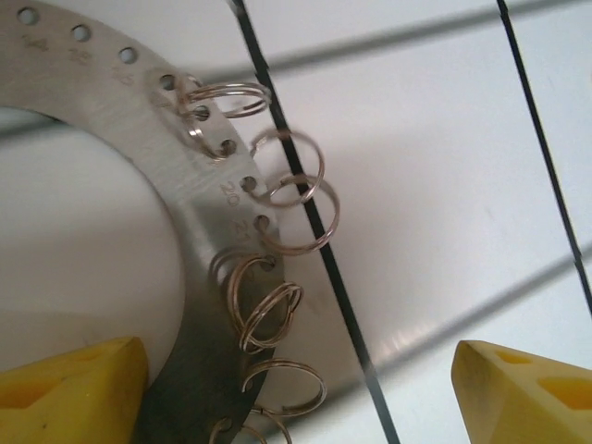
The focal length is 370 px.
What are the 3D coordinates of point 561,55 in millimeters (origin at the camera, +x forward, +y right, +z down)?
(144, 106, -67)

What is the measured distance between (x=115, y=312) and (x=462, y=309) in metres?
0.11

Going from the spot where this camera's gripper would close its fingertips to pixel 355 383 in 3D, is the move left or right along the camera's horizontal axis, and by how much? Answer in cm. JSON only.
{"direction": "right", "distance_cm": 1.8}

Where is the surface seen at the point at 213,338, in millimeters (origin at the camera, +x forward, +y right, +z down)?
(98, -22, 31)

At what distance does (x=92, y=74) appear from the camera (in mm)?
94

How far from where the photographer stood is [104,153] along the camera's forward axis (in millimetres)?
94

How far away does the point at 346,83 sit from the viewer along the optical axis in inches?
4.54

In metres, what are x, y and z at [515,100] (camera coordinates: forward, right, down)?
(0.136, 0.083, -0.047)

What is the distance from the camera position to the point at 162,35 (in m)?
0.10

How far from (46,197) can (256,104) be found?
0.06 m

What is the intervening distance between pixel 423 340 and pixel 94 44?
13.0 centimetres

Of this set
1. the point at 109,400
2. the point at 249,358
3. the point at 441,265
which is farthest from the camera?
the point at 441,265

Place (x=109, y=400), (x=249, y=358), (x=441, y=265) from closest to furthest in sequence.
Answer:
(x=109, y=400) → (x=249, y=358) → (x=441, y=265)

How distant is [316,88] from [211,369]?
0.09 metres

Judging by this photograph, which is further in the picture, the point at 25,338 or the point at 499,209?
the point at 499,209

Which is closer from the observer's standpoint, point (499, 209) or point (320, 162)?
point (320, 162)

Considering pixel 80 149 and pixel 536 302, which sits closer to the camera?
pixel 80 149

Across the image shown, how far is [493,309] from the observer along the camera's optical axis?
13.0 centimetres

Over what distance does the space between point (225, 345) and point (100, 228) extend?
4.5 cm

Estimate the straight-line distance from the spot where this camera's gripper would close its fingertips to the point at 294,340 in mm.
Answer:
14

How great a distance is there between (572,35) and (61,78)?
0.18 meters

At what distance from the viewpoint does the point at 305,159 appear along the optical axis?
0.363ft

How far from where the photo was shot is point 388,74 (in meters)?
0.12

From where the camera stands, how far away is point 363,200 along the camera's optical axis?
11.6cm

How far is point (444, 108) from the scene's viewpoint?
0.415ft

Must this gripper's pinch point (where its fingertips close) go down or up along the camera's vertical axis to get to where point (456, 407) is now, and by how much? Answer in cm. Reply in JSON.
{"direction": "down", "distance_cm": 2.9}

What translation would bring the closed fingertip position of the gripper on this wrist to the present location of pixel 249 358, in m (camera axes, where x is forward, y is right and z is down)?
(0.007, -0.014, 0.003)
